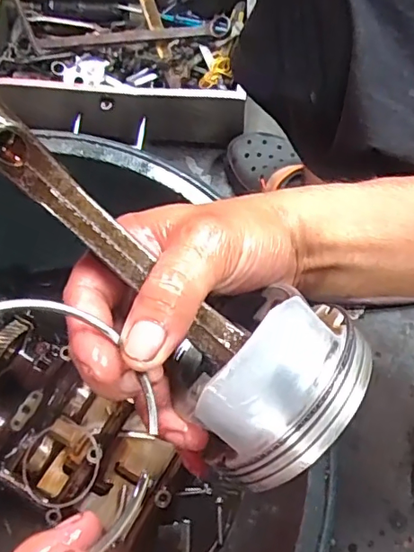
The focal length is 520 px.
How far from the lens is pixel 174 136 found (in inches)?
32.01

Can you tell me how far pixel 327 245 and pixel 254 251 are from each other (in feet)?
0.190

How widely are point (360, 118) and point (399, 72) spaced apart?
0.107 ft

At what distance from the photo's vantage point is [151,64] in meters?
0.823

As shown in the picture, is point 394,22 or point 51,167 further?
point 394,22

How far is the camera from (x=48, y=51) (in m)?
0.848

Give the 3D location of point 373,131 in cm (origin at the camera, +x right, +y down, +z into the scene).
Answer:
(10.0, -8.7, 31.3)

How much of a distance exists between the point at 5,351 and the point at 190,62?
0.503 m

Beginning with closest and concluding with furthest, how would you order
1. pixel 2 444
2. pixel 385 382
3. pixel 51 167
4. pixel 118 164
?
pixel 51 167 → pixel 118 164 → pixel 2 444 → pixel 385 382

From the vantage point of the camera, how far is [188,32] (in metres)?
0.806

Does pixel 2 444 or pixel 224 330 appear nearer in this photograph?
pixel 224 330

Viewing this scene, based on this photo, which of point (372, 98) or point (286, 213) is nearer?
point (286, 213)

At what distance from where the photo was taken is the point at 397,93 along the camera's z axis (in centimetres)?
30.7

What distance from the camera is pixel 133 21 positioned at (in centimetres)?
86.5

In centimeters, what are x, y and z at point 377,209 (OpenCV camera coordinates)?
(8.9, -3.4, 27.0)

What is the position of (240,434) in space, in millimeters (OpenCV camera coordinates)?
(12, 57, 188)

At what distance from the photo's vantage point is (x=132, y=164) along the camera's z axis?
1.724 feet

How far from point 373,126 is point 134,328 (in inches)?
8.00

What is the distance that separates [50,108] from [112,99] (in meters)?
0.098

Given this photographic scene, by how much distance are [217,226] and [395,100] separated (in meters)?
0.162

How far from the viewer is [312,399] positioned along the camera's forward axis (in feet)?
0.640

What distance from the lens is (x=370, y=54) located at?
29.9 cm

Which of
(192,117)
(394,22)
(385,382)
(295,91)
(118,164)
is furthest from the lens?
(192,117)
